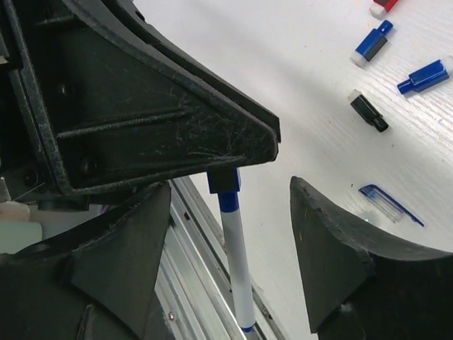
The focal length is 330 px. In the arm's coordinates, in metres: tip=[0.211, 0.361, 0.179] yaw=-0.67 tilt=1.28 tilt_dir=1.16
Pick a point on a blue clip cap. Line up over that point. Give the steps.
Blue clip cap: pixel (436, 72)
Spot straight below the gripper: (229, 186)
Offset right in the picture ≈ 0.074 m
Offset up in the picture ≈ 0.090 m
Picture right, in the arm's axes = (cos(yaw), sin(yaw)) = (cos(-0.67), sin(-0.67)) = (0.784, -0.621)
Picture up, in the arm's axes = (-sin(yaw), cos(yaw)) = (0.621, 0.784)
Move = offset right * picture right + offset up * picture up = 0.074 * (0.784, -0.621) + 0.090 * (0.621, 0.784) = (0.114, 0.025) m
New position = tip + move = (0.211, 0.361) + (0.114, 0.025) = (0.325, 0.386) m
Length of the move = sqrt(0.114^2 + 0.025^2) = 0.117 m
Lined up before moving (within 0.02 m)? 0.117 >= 0.02, so no
